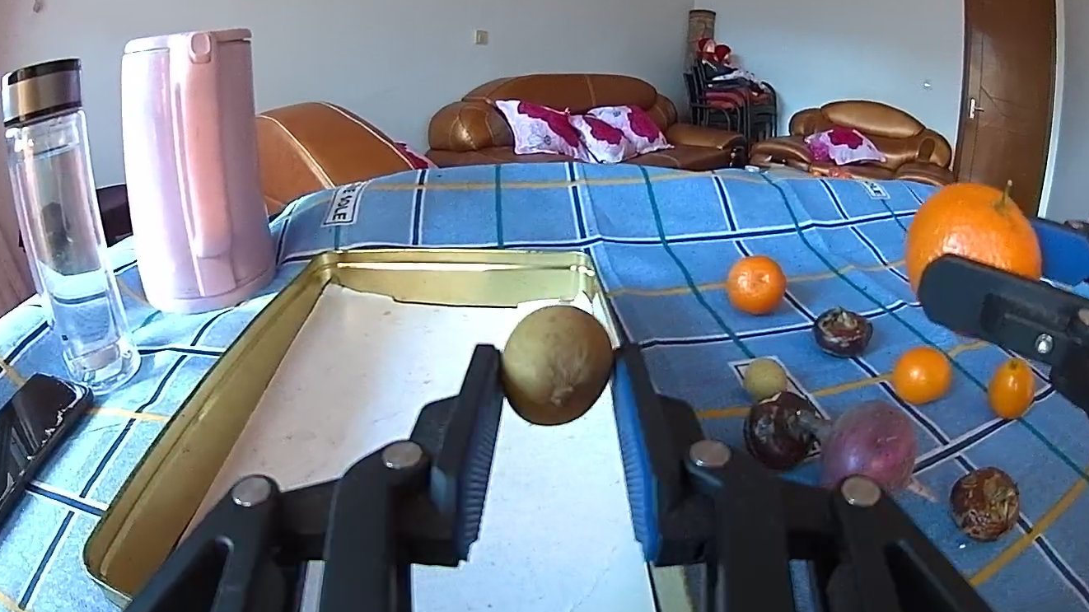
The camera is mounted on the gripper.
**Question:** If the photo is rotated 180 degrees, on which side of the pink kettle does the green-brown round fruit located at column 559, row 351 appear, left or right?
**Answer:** Left.

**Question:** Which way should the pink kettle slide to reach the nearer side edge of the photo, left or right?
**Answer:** Left.

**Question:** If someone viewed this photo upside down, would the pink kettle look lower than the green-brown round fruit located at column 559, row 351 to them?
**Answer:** Yes.

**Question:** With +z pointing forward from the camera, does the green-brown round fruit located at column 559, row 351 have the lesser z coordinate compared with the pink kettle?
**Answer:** Yes.

